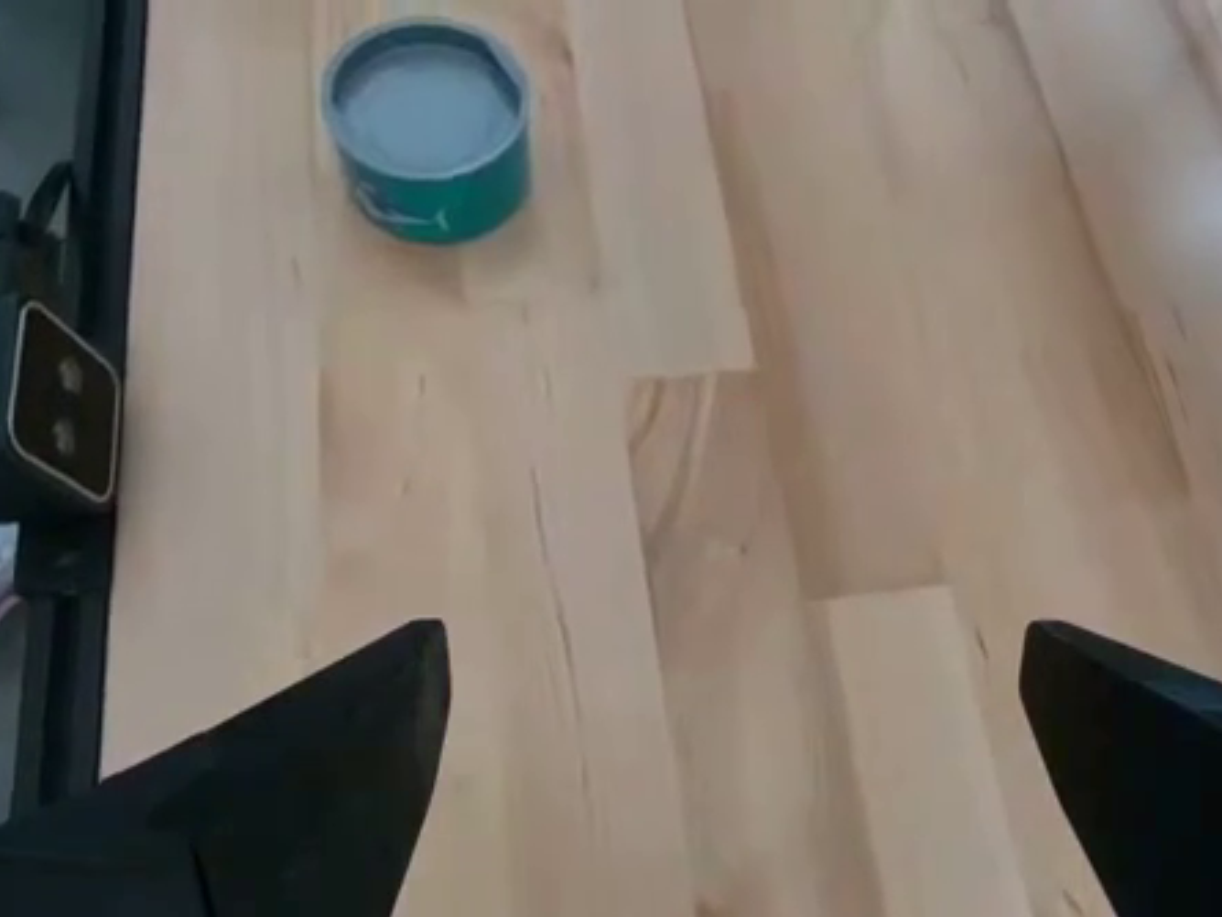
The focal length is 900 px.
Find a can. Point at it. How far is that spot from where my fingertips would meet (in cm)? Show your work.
Where the fingertips would meet: at (751, 653), depth ≈ 10.9 cm
Can: at (427, 127), depth ≈ 27.9 cm
Ahead = object depth − fingertip depth = 27.9 − 10.9 = 17.0 cm
Right of the fingertips ≈ -8.5 cm
Down from the fingertips ≈ -13.6 cm
Total distance = √(ahead² + right² + down²) = √(17.0² + (-8.5)² + (-13.6)²) = 23.4 cm
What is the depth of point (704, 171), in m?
0.319
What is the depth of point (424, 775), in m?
0.096
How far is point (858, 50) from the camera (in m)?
0.348
